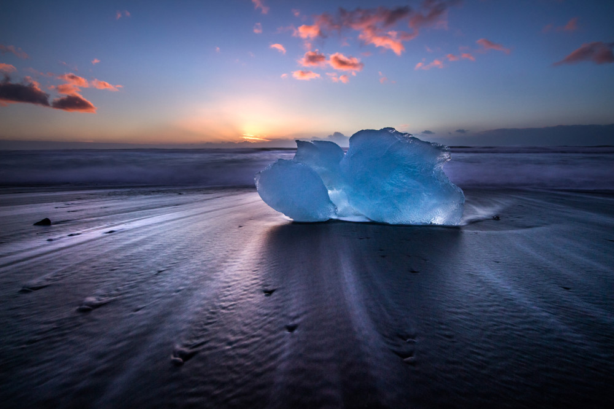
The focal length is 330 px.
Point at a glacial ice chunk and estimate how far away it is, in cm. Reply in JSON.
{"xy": [365, 181], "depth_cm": 136.6}
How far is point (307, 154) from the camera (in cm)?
155.2
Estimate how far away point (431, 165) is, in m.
1.36
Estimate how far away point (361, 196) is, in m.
1.39
